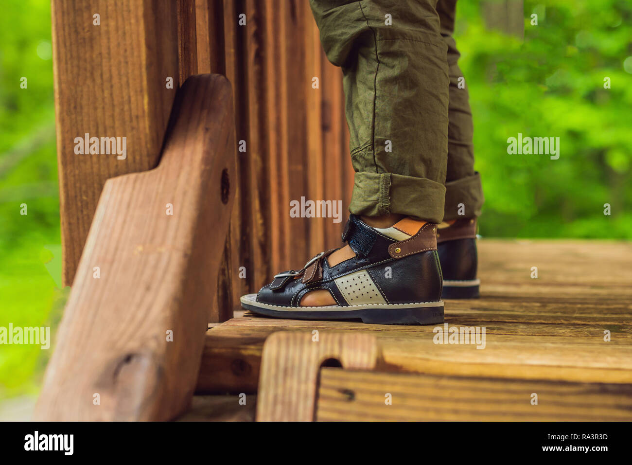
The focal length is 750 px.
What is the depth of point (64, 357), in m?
0.445
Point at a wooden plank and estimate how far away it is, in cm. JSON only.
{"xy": [149, 275], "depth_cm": 46.2}
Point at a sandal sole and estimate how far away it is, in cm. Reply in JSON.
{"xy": [354, 312], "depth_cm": 63.0}
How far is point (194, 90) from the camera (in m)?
0.535
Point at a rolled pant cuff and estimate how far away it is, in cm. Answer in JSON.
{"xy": [397, 195], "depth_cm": 58.7}
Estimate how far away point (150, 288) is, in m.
0.458
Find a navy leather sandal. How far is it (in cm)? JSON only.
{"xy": [364, 279], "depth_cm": 62.2}
